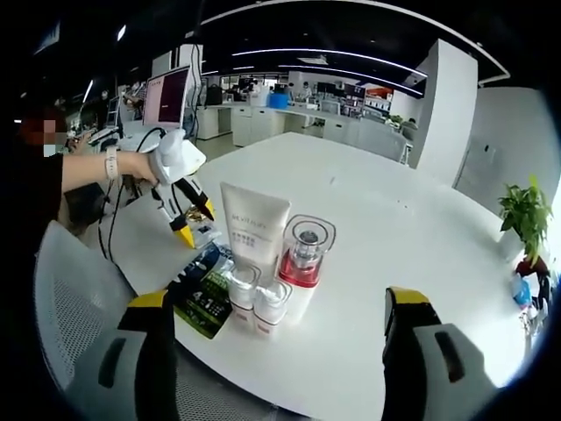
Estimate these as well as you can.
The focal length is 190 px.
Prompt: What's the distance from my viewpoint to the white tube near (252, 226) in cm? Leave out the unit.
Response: 14.8

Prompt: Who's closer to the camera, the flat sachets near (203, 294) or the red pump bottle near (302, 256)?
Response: red pump bottle

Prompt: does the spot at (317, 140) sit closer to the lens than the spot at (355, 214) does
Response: no

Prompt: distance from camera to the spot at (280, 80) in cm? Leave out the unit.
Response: 463.9

